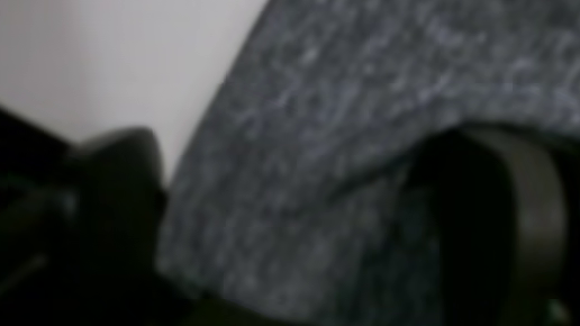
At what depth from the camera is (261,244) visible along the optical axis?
0.102 meters

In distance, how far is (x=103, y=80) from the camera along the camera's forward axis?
0.116 meters

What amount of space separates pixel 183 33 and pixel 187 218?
0.035 metres

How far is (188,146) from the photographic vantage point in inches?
4.20

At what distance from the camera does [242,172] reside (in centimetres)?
10.3

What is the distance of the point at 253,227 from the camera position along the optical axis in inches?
4.02

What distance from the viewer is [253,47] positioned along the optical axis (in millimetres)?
109

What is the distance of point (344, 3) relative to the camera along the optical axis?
0.345 feet

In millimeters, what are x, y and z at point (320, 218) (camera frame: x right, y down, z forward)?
(5, 9, 102)

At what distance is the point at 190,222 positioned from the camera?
104 mm

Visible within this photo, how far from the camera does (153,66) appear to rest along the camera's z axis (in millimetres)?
116

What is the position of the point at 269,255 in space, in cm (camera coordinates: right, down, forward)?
(-0.3, 1.6, 10.2)

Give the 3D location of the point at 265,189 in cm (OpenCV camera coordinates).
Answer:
(-0.4, 0.5, 10.2)

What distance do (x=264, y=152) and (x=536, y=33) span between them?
51mm
